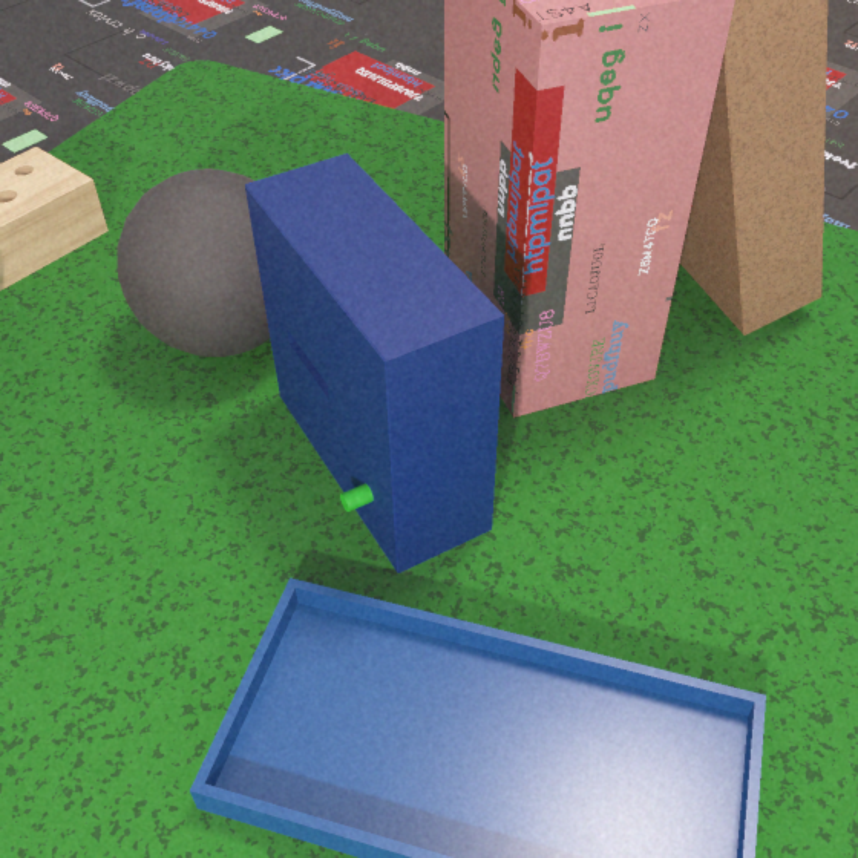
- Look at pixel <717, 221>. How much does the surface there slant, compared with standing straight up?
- approximately 17°
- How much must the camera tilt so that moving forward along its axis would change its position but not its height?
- approximately 47°
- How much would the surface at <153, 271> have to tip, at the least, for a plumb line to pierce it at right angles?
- approximately 62°
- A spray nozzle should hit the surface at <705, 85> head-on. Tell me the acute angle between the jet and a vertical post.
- approximately 90°
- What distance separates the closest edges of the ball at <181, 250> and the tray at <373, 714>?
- approximately 9.5 cm
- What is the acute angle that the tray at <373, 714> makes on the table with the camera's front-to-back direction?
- approximately 73°
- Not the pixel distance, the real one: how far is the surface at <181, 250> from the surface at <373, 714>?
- approximately 16.1 cm
